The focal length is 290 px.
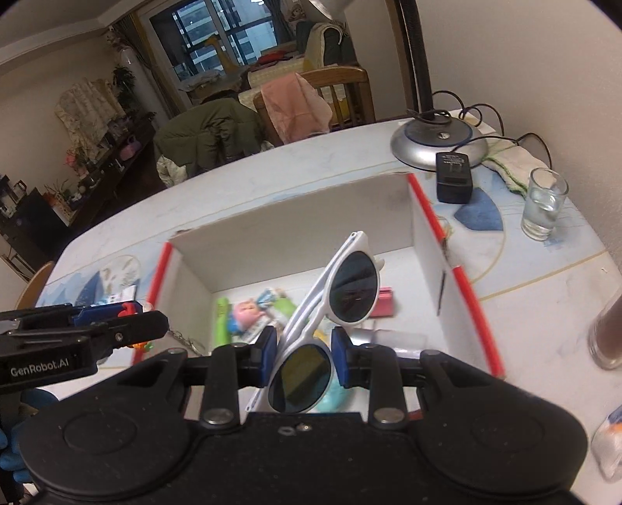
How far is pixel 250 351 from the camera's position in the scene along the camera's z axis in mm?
102

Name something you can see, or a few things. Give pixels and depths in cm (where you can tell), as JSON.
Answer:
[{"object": "black adapter", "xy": [453, 177], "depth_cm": 34.2}, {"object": "glass", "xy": [544, 206]}, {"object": "small doll", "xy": [245, 315], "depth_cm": 31.5}]

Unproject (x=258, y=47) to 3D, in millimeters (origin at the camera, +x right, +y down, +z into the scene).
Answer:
(-740, -3472, 3621)

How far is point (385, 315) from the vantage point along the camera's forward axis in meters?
0.29

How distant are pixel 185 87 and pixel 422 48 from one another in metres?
3.32

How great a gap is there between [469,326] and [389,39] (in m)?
2.10

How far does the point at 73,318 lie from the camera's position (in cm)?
16.9

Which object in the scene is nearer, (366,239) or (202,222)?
(366,239)

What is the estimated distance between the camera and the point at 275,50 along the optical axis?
3331 millimetres

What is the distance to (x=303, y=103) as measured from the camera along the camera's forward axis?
1.01 metres

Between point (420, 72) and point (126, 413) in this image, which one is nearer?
point (126, 413)

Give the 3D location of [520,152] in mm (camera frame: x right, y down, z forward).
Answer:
(376, -197, 376)

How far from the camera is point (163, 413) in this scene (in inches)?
2.08

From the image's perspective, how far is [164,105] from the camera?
388.8cm

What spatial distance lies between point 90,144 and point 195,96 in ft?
4.84

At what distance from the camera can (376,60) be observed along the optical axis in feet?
5.27

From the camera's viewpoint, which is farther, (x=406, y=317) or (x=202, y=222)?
(x=202, y=222)

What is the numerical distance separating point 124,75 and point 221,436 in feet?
16.53
